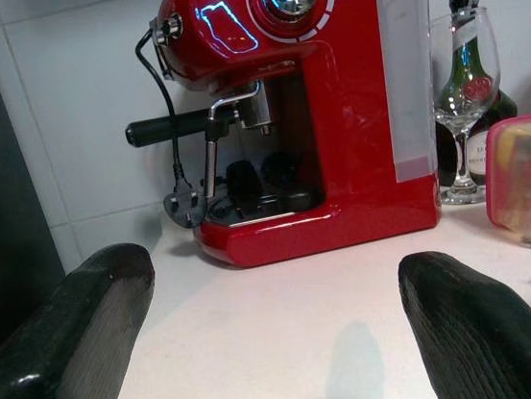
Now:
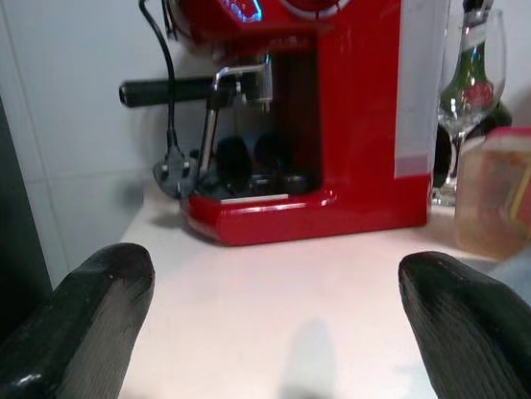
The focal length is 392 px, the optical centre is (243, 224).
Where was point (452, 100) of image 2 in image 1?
[450, 99]
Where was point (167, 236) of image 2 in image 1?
[183, 263]
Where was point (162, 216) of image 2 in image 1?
[179, 246]
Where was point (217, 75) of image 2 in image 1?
[212, 107]
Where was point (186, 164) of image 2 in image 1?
[193, 194]
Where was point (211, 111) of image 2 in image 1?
[210, 141]
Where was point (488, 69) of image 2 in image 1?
[484, 63]
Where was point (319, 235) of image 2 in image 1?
[329, 247]
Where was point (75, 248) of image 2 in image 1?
hidden
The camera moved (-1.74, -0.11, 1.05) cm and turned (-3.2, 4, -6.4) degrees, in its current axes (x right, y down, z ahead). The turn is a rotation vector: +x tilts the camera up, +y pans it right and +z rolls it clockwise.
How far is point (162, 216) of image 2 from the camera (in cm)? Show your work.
Match in image 1: (179, 246)
Lens distortion: small
Corrected for the turn = (179, 246) rotated by (3.2, -4, 6.4) degrees = (150, 215)
Parallax in x = 150 - 162 = -12 px
Pixels from centre = 150 - 243 = -93 px
Depth = (focal length · move right - pixels from centre · move ahead) / parallax = (392 · (-1.74) - (-93) · 1.05) / (-12) = (-682.08 - (-97.65)) / (-12) = -584.43 / (-12) = 48.7 cm
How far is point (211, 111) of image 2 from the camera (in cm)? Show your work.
Match in image 1: (210, 141)
Lens distortion: small
Corrected for the turn = (210, 141) rotated by (3.2, -4, 6.4) degrees = (193, 112)
Parallax in x = 193 - 211 = -18 px
Pixels from centre = 193 - 243 = -50 px
Depth = (focal length · move right - pixels from centre · move ahead) / parallax = (392 · (-1.74) - (-50) · 1.05) / (-18) = (-682.08 - (-52.5)) / (-18) = -629.58 / (-18) = 35.0 cm
